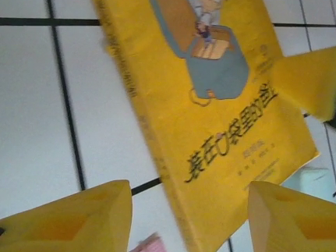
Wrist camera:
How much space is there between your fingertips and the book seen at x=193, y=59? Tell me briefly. From the end effector fingertips to the book seen at x=193, y=59 it is 4.9 in.
